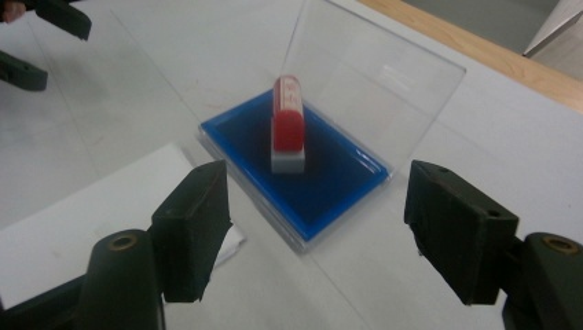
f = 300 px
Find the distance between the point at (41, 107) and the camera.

27.8 cm

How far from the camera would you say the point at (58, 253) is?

18.8 cm

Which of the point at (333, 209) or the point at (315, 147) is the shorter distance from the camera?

The point at (333, 209)

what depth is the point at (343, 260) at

19.2 cm

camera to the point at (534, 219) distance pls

21.3 cm

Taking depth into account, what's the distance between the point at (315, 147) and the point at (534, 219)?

16.6 cm

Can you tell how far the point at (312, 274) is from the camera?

18.7 cm

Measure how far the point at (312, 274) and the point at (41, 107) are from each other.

29.1 cm

